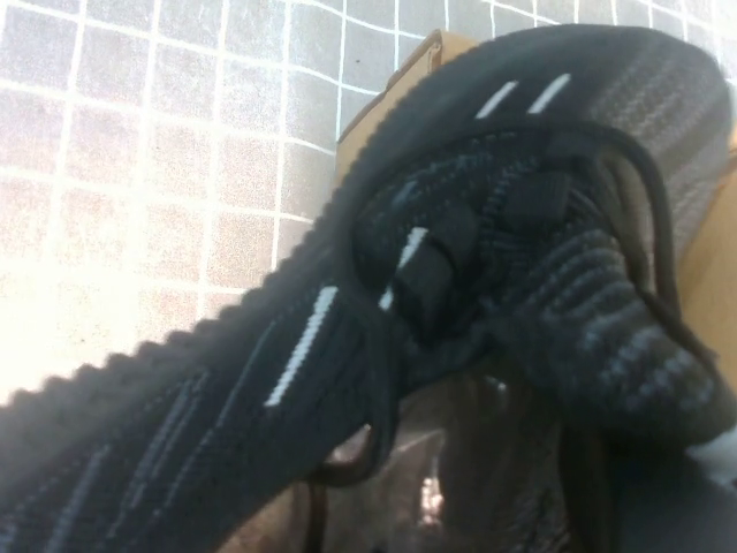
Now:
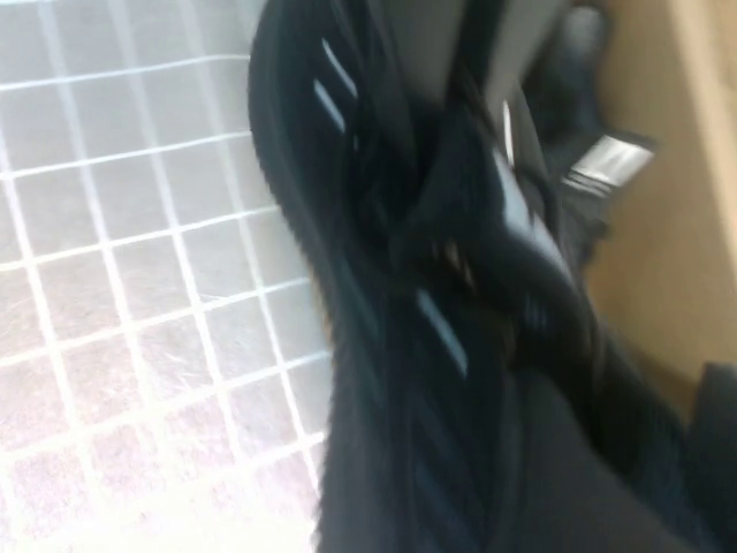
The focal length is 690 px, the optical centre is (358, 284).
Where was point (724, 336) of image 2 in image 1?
out of view
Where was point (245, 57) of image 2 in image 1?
[332, 151]
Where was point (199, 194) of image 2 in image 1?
[240, 261]
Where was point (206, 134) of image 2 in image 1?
[269, 207]
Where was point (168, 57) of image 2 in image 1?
[260, 126]
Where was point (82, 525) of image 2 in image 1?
out of view
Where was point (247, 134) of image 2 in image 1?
[308, 221]
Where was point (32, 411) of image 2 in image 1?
out of view
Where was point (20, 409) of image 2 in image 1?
out of view
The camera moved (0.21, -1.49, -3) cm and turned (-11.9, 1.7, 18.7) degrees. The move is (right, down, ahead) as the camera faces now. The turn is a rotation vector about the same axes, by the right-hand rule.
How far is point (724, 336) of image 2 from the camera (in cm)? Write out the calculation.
Match in image 1: out of view, so can't triangulate
Estimated depth ≈ 40.3 cm
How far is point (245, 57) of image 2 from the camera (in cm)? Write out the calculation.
Match in image 1: (332, 151)
Lens distortion: small
With the camera's turn undone = (332, 151) rotated by (11.9, -1.7, -18.7) degrees = (241, 16)
Parallax in y = 16 − 57 = -41 px
Pixels from centre = 16 − 284 = -268 px
Depth = (focal length × move down − pixels from centre × move ahead) / parallax = (690 × (-1.49) − (-268) × (-3)) / (-41) = (-1028.1 − 804) / (-41) = -1832.1 / (-41) = 44.7 cm
